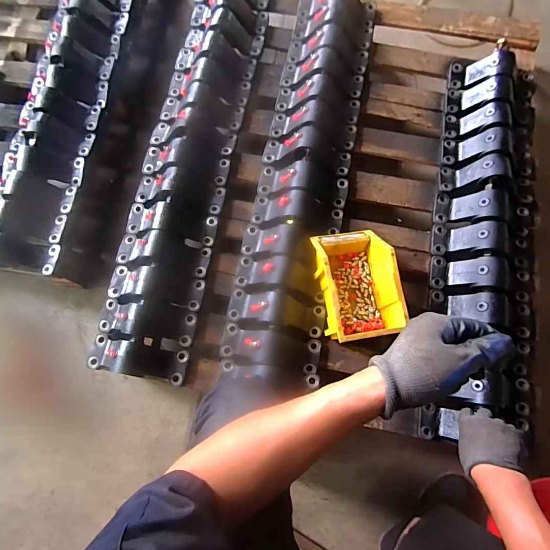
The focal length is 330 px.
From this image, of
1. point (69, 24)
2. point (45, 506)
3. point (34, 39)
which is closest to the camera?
point (45, 506)

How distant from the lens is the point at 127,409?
2.734 feet

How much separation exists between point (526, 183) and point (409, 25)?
1.925 feet

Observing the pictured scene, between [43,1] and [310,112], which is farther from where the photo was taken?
[43,1]

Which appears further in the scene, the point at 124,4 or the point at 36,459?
the point at 124,4

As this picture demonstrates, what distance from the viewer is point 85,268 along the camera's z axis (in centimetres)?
95.7

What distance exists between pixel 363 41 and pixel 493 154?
505mm

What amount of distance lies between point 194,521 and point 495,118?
1034 millimetres

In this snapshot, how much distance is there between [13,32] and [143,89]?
1.404ft

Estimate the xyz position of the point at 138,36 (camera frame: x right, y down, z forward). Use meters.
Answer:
(-0.435, -0.760, 1.123)

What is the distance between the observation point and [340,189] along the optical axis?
2.792 feet

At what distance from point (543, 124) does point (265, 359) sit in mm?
1144

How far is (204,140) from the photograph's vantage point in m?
0.970

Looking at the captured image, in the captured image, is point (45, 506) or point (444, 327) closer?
point (444, 327)

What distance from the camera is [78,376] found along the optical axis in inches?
34.12

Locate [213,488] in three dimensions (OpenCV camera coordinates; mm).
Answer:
(-59, 208, 311)

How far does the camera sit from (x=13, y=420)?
2.714ft

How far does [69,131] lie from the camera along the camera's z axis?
0.965m

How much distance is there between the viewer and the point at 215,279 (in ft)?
2.700

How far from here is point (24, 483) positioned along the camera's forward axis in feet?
2.616

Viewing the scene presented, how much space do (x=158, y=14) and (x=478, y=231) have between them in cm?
128.2

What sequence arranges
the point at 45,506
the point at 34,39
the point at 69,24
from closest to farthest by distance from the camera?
1. the point at 45,506
2. the point at 69,24
3. the point at 34,39

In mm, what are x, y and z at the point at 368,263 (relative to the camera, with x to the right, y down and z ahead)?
(224, -24, 798)
